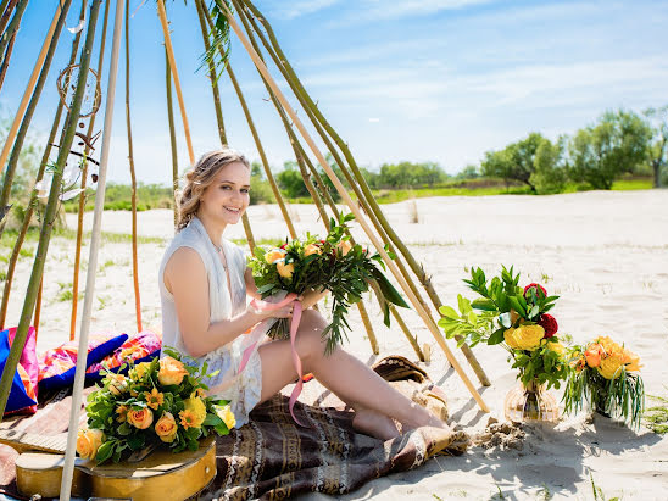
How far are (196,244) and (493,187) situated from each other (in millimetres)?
29877

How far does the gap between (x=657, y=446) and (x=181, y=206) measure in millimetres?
2172

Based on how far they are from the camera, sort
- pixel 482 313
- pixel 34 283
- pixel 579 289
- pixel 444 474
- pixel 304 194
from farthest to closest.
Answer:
pixel 304 194
pixel 579 289
pixel 482 313
pixel 444 474
pixel 34 283

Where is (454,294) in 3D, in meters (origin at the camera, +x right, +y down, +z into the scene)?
(1.05, 0.38, 5.15)

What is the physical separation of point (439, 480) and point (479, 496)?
166 millimetres

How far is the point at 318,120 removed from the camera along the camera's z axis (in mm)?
2818

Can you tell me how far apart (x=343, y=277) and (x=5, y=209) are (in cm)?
145

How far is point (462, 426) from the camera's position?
2.78m

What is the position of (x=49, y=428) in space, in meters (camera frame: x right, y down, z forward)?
(-1.23, 0.77, 2.58)

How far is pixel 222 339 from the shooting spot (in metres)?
2.35

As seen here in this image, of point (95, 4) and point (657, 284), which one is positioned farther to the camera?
point (657, 284)

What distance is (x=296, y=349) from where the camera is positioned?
8.08 ft

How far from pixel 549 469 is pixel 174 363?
144cm

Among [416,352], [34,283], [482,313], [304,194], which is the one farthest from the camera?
[304,194]

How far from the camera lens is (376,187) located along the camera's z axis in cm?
3121

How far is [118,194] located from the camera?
29654mm

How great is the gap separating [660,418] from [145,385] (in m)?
2.14

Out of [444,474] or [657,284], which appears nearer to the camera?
[444,474]

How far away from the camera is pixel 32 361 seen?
9.48ft

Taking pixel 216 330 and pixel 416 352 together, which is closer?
pixel 216 330

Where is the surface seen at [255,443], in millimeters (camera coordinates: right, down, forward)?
(-309, 757, 2331)

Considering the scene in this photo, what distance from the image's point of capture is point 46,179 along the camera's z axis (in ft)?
6.65

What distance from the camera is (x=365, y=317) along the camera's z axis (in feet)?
11.9
